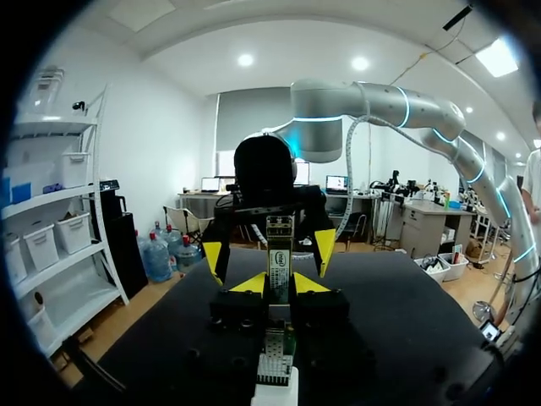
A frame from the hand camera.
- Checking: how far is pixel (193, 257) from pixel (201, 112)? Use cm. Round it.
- approx 266 centimetres
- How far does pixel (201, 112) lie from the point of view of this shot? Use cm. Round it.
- I'd say 271 centimetres.
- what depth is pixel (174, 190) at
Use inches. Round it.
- Pixel (174, 190) sits about 89 inches away.
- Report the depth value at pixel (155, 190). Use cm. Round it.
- Estimated at 187 centimetres.
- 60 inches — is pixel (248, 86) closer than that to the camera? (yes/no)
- no
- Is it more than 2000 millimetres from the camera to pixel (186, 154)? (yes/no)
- yes
